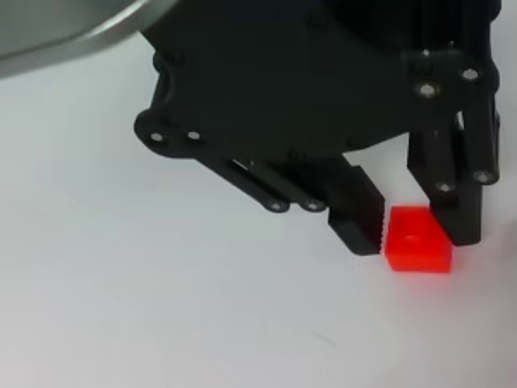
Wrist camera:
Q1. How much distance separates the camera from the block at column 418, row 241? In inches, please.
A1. 11.0 inches

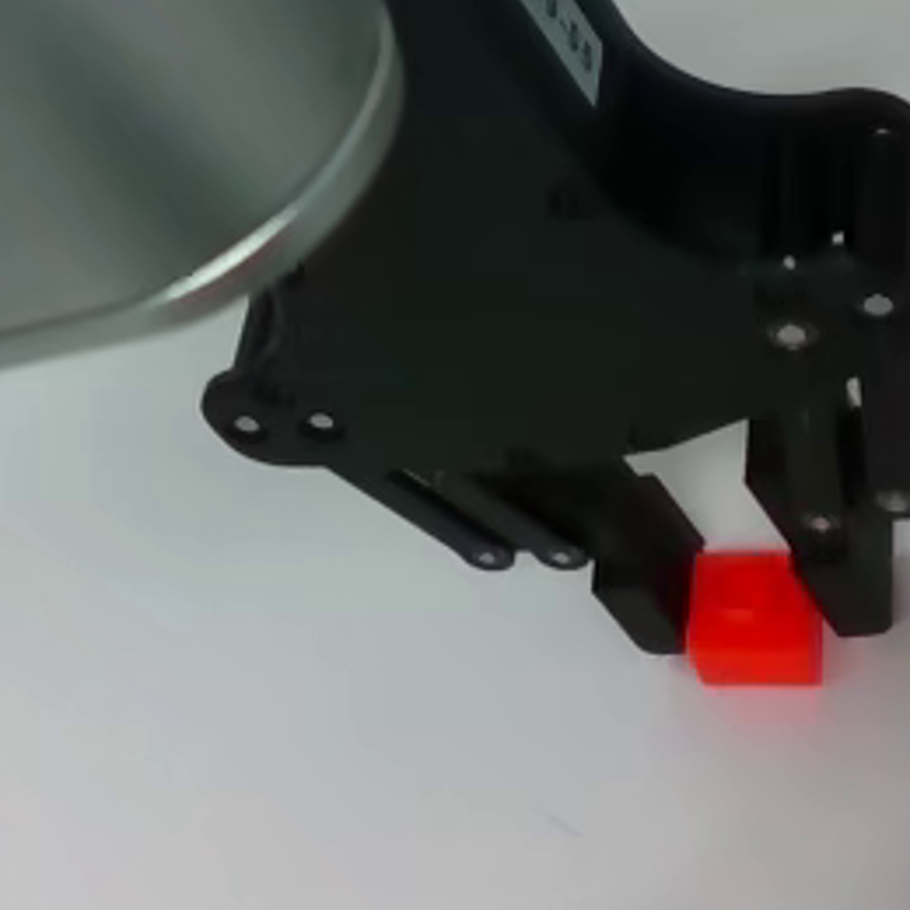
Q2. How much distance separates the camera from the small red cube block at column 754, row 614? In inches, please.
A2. 11.0 inches

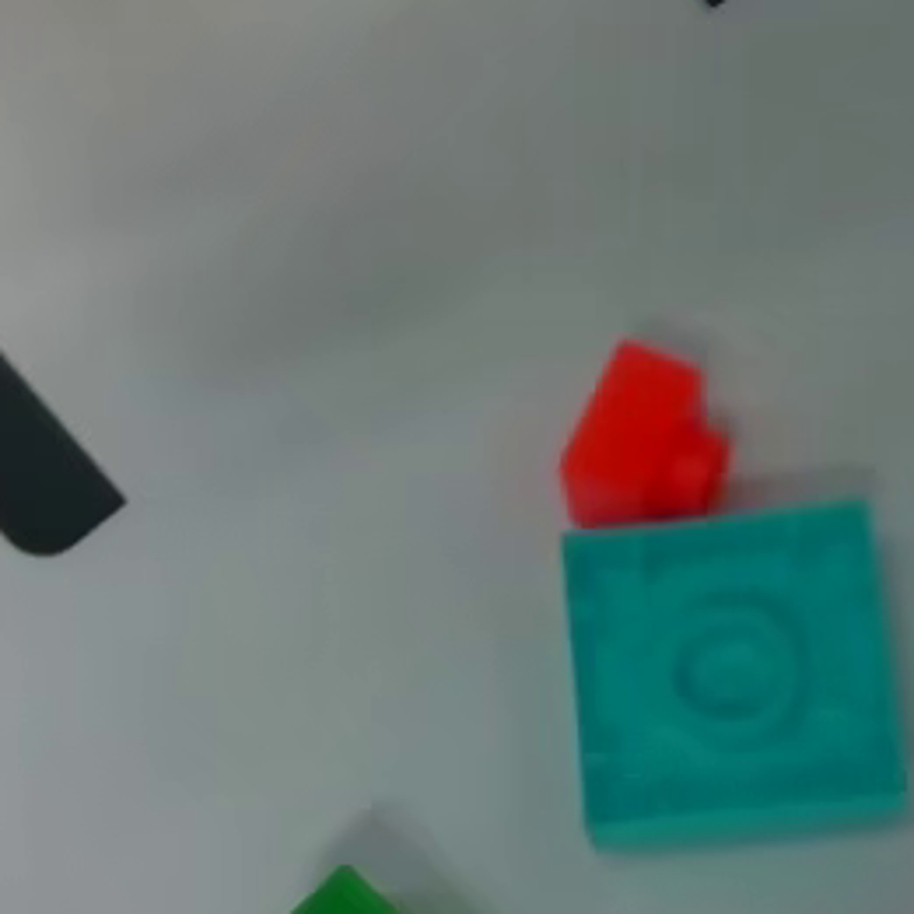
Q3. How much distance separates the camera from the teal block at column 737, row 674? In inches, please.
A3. 8.3 inches

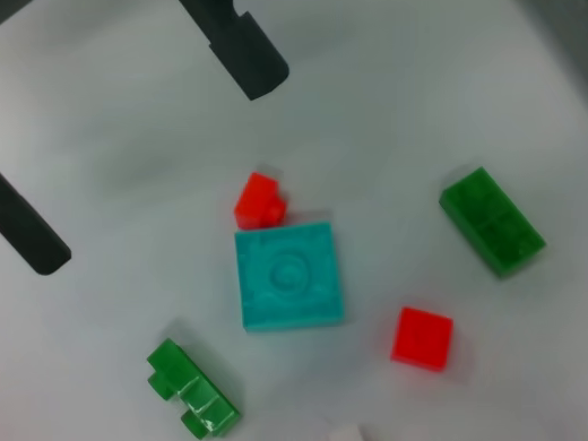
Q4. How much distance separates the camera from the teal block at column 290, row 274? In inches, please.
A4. 8.6 inches

